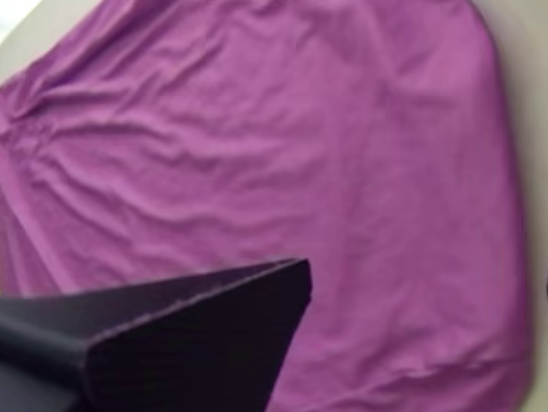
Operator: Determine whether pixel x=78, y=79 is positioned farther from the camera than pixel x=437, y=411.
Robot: yes
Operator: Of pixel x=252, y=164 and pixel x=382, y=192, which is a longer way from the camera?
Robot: Pixel x=252, y=164 lies farther out.
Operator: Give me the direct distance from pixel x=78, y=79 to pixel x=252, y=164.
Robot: ~11.0 inches
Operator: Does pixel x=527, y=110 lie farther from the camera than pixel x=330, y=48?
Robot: no
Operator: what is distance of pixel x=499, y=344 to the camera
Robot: That's 8.7 inches.
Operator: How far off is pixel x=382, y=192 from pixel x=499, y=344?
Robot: 4.2 inches or so.
